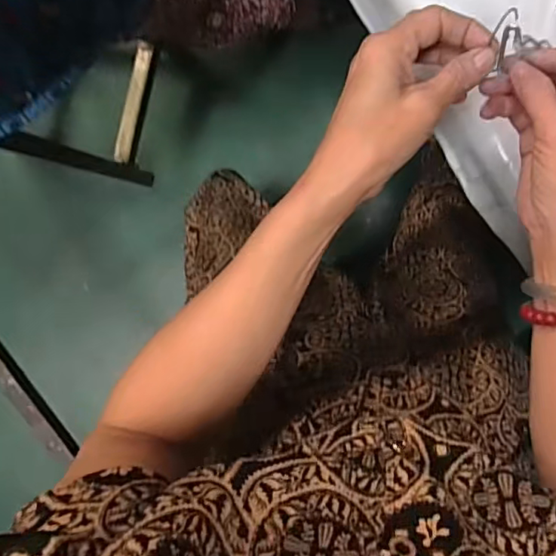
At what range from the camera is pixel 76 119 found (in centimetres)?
123.6

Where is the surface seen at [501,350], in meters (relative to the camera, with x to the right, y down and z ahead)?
(0.218, 0.071, 0.503)

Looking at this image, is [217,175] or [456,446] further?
[217,175]

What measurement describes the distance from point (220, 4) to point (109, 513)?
77.0cm

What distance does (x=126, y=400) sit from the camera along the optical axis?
35.0 cm

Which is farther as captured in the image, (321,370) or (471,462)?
(321,370)

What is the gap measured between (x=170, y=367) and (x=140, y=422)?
36 mm

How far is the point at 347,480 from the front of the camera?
29.5cm

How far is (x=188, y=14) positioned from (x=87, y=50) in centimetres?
17.6

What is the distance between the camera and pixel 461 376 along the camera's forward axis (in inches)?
18.56

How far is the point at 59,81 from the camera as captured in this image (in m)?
0.659

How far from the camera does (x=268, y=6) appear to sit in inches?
38.98

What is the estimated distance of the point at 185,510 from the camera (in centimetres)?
24.6

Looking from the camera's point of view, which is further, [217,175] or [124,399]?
[217,175]

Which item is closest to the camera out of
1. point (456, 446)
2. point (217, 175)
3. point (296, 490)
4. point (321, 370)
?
point (296, 490)

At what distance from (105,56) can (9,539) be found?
3.642ft

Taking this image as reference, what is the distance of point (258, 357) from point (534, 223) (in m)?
0.195

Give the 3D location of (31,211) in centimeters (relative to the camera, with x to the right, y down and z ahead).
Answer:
(-49.8, -13.7, 123.6)

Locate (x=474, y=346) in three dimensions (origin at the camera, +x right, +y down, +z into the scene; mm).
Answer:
(192, 67, 507)

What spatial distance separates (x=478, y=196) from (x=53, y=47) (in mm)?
455

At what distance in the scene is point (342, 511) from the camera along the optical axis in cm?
28.6

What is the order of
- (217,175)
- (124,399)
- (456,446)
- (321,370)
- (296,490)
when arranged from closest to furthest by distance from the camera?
(296,490) < (456,446) < (124,399) < (321,370) < (217,175)

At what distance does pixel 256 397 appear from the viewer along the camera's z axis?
0.439 metres
